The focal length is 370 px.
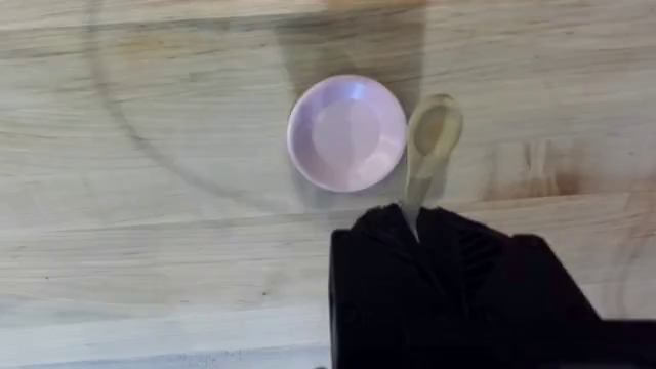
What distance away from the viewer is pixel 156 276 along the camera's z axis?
0.977ft

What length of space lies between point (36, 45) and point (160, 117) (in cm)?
7.8

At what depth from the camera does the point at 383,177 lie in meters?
0.26

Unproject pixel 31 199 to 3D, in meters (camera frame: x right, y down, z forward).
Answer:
(-0.207, 0.008, 0.263)

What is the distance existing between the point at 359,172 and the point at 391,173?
1.04 inches

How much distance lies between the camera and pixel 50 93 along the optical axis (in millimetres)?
233

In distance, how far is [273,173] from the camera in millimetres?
265

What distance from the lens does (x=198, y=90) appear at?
0.24 metres

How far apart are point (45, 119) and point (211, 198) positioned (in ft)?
0.38

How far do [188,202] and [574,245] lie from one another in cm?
30.9

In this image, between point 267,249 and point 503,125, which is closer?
point 503,125

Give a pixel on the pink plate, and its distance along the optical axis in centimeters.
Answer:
[346, 133], 25.0 centimeters

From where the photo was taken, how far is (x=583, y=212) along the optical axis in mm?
293

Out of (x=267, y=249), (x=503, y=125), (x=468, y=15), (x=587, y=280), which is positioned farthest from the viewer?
(x=587, y=280)

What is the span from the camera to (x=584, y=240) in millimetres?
305

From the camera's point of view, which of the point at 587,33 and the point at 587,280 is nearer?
the point at 587,33

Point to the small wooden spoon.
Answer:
(431,144)

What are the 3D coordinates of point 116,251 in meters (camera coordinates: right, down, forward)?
(-0.160, 0.048, 0.286)

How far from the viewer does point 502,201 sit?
0.935 feet
